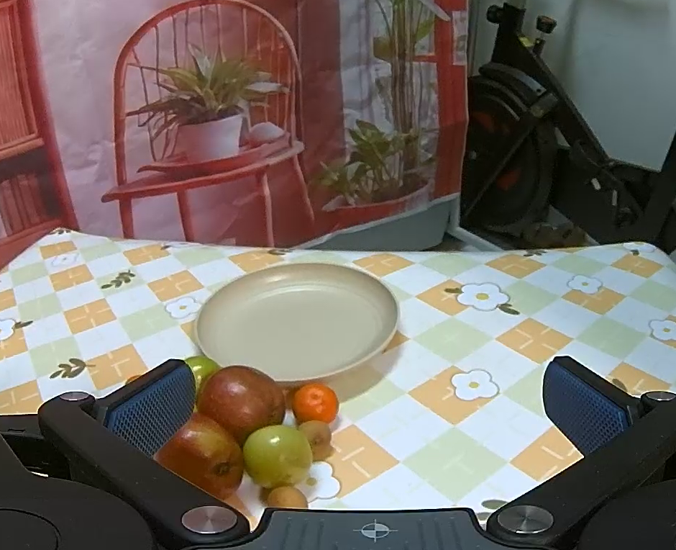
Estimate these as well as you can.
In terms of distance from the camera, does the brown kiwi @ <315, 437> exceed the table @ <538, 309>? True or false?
false
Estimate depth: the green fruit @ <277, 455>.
345 millimetres
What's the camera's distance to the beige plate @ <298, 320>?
538 millimetres
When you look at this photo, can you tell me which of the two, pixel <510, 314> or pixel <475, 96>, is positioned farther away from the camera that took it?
pixel <475, 96>
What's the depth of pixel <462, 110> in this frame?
1385 millimetres
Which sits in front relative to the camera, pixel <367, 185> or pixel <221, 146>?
pixel <221, 146>
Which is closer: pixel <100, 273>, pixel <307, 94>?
pixel <100, 273>
